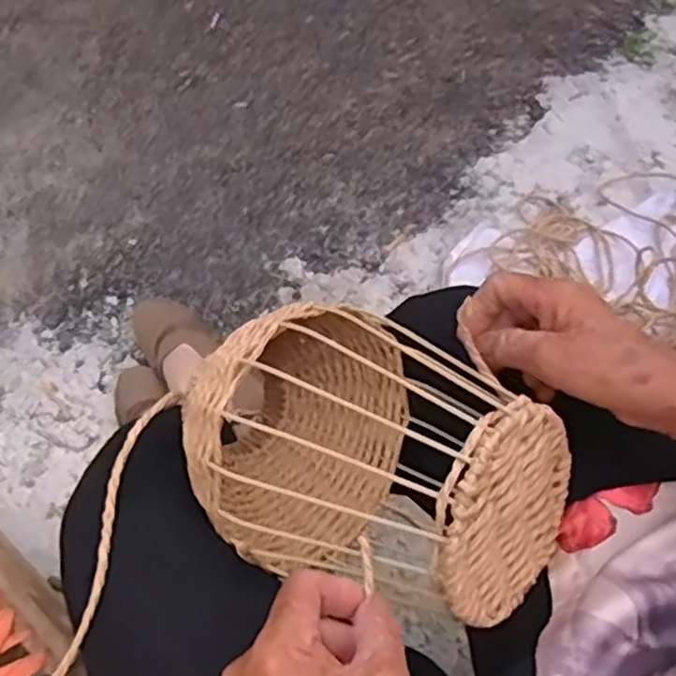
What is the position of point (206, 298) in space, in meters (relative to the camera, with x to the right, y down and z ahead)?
(-0.189, -0.057, 1.022)

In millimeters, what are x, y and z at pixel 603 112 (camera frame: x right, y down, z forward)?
(484, -411, 1297)

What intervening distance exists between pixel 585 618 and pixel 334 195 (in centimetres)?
91.1

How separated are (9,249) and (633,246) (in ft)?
3.098

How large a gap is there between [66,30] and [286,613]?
1420 millimetres

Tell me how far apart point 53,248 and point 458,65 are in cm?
84.0

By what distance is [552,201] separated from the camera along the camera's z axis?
1.168 meters

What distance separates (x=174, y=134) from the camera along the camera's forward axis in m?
1.228

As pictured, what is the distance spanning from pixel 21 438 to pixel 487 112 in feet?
3.157

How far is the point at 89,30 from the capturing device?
1410mm

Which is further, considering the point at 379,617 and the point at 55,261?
the point at 55,261

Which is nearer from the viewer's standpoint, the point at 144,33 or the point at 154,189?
the point at 154,189

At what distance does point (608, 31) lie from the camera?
149.3 cm

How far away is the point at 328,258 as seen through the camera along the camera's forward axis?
107.6cm

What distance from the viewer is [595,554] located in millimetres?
394

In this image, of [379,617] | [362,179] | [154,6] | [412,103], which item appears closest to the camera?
[379,617]

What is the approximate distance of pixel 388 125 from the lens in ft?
4.165

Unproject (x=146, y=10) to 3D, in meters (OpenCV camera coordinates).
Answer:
(-0.388, -0.663, 1.442)

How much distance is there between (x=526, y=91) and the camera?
1.358m

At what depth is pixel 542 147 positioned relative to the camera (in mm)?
1233

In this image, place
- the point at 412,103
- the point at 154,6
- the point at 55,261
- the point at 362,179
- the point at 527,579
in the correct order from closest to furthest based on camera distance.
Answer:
the point at 527,579 → the point at 55,261 → the point at 362,179 → the point at 412,103 → the point at 154,6

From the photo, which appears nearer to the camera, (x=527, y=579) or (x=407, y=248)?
(x=527, y=579)

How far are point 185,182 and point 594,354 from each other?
35.45 inches
